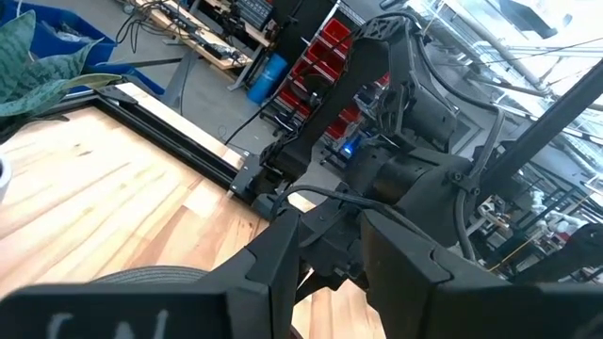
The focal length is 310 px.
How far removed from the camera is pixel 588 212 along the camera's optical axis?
13.619ft

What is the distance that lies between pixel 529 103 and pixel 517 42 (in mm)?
1001

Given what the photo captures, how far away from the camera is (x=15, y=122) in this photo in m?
0.239

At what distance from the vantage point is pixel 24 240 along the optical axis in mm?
323

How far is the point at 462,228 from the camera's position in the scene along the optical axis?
0.238m

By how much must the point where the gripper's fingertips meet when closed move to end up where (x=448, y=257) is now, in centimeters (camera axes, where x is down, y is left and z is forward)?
(0.0, -2.3, -4.1)

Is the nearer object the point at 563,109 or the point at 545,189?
the point at 563,109

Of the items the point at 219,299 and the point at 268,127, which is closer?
the point at 219,299

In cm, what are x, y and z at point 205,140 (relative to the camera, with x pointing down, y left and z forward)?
(-7.6, 23.7, 73.6)

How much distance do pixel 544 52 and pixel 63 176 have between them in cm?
492.9

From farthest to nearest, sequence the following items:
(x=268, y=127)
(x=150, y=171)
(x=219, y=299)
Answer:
(x=268, y=127)
(x=150, y=171)
(x=219, y=299)

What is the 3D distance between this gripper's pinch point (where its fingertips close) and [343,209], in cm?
18.5

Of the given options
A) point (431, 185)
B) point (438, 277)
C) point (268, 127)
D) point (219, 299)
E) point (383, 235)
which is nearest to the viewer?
point (219, 299)

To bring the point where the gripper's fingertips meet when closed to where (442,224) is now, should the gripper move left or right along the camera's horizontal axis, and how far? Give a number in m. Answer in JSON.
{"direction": "right", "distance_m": 0.099}

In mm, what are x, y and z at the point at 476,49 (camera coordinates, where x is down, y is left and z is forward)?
(-1792, -2512, 4406)

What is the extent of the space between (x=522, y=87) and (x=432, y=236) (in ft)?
17.413

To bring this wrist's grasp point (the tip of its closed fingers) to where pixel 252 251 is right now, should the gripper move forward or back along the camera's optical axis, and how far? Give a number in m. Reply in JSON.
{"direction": "back", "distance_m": 0.037}

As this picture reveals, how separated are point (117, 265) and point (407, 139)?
36.1 cm

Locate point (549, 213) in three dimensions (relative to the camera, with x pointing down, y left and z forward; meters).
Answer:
(0.591, -3.536, 4.340)

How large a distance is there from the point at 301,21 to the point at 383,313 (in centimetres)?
425.5

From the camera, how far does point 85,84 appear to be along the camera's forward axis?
22.9cm

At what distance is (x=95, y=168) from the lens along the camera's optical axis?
46.1 cm

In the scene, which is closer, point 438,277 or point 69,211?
point 438,277

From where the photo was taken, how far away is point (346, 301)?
1.952ft

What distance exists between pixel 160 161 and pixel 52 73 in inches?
12.44

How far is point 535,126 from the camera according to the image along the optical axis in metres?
0.568

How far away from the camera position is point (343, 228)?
269mm
